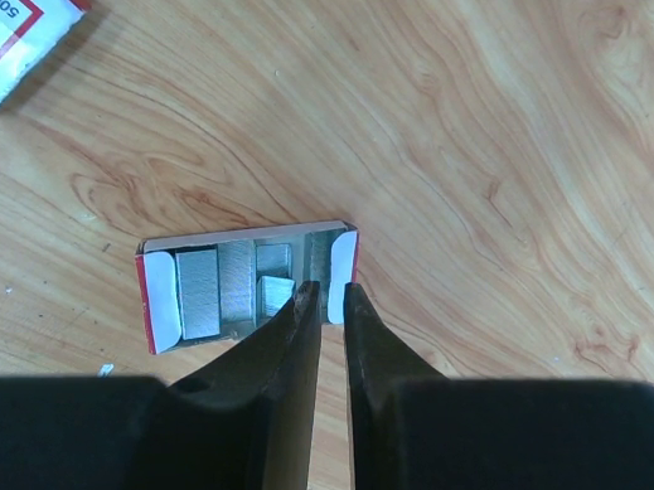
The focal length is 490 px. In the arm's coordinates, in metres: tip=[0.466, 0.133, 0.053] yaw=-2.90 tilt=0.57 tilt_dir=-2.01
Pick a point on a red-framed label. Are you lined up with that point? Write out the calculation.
Red-framed label: pixel (5, 4)
Spot straight below the gripper: (305, 253)
Offset right in the image ≈ -0.069 m
Offset up in the image ≈ 0.080 m
Image right, in the arm's axes = (cos(yaw), sin(yaw)) = (cos(-2.90), sin(-2.90)) = (-0.971, -0.239)
Image up, in the arm's axes = (-sin(yaw), cos(yaw)) = (0.239, -0.971)
Move = offset right × image right + offset up × image up = -0.069 × (-0.971, -0.239) + 0.080 × (0.239, -0.971) = (0.086, -0.061) m
New position = tip + move = (0.466, 0.133) + (0.086, -0.061) = (0.552, 0.072) m
Distance to move = √(0.086² + (-0.061)²) = 0.105 m
Lined up (within 0.02 m)? 0.105 ≥ 0.02, so no
